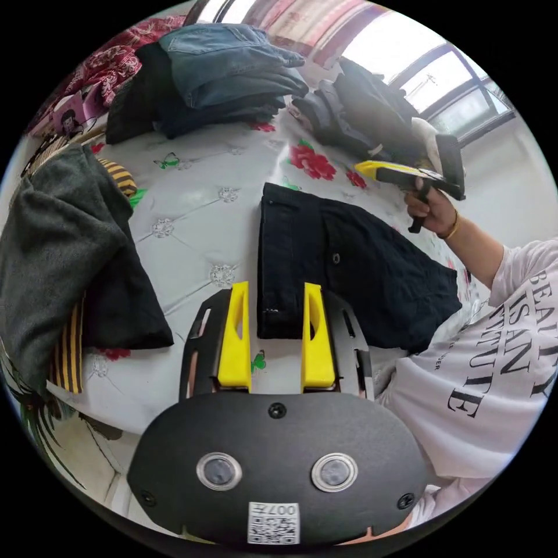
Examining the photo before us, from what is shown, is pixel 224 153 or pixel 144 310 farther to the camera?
pixel 224 153

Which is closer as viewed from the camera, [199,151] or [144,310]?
[144,310]

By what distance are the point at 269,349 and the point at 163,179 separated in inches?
13.01

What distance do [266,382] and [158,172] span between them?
0.395 meters

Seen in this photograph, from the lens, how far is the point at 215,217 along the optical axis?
229 millimetres

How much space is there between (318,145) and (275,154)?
0.622 feet

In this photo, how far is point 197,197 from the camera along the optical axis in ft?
0.734

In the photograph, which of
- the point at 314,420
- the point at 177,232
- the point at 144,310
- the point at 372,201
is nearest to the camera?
the point at 314,420

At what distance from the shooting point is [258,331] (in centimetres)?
21.0

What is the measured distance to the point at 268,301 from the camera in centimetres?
19.5

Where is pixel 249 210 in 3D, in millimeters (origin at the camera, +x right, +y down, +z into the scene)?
(-52, -121, 253)

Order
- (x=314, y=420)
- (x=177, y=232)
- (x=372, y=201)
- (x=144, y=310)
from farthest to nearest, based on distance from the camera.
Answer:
(x=372, y=201) → (x=177, y=232) → (x=144, y=310) → (x=314, y=420)

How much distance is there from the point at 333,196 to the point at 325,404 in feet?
1.305

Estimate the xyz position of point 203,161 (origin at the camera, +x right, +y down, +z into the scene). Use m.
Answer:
(-0.147, -0.232, 0.239)

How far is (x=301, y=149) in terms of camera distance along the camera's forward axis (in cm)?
34.6

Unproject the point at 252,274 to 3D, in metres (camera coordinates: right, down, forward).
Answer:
(-0.041, -0.013, 0.234)

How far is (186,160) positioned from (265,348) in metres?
0.361

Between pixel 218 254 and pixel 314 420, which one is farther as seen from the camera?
pixel 218 254

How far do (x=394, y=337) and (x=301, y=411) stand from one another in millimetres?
331

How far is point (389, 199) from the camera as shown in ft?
1.505

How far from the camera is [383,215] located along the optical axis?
0.409m

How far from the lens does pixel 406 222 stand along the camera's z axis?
0.471 metres

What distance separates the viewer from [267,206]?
0.752 feet
